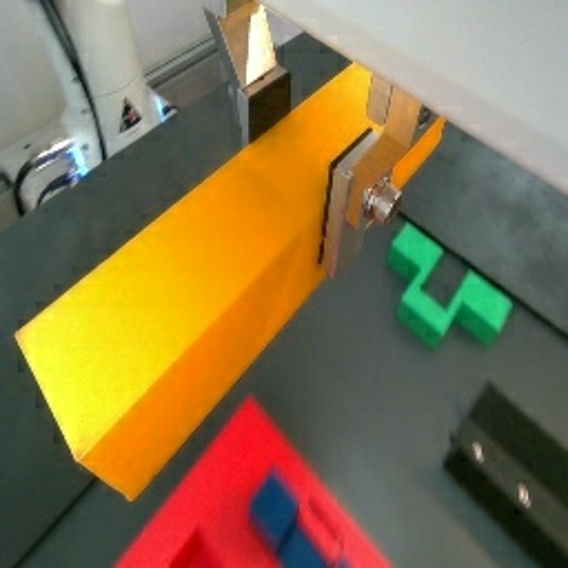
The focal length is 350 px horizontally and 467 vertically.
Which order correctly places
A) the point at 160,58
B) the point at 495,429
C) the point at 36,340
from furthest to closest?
1. the point at 160,58
2. the point at 495,429
3. the point at 36,340

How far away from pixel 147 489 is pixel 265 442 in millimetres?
140

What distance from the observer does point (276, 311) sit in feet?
0.452

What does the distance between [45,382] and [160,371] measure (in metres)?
0.031

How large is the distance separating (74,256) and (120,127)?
200 millimetres

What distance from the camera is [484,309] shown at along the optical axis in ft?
1.484

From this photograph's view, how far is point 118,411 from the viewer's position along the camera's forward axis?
0.092 metres

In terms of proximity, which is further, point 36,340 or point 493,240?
point 493,240

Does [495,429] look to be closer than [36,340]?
No

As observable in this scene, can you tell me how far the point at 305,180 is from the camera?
13.8 cm

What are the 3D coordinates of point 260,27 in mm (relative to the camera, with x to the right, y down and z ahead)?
(-6, -76, 135)

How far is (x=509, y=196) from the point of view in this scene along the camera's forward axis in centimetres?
49.6

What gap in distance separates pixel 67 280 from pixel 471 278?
1.636 ft

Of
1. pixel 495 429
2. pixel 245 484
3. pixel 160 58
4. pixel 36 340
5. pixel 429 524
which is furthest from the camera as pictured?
pixel 160 58

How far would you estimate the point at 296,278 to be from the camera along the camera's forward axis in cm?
13.9

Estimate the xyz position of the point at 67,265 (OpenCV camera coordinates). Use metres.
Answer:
(-0.216, -0.017, 0.355)

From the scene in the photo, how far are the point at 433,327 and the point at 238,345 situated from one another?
0.381 m

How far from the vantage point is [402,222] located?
56.7 cm

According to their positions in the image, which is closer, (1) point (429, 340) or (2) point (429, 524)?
(2) point (429, 524)

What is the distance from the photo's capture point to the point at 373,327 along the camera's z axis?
47.3 centimetres

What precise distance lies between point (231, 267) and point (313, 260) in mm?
41

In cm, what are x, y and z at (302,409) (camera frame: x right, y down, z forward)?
(3.1, 11.1, 41.8)

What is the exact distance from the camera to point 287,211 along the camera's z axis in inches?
5.10
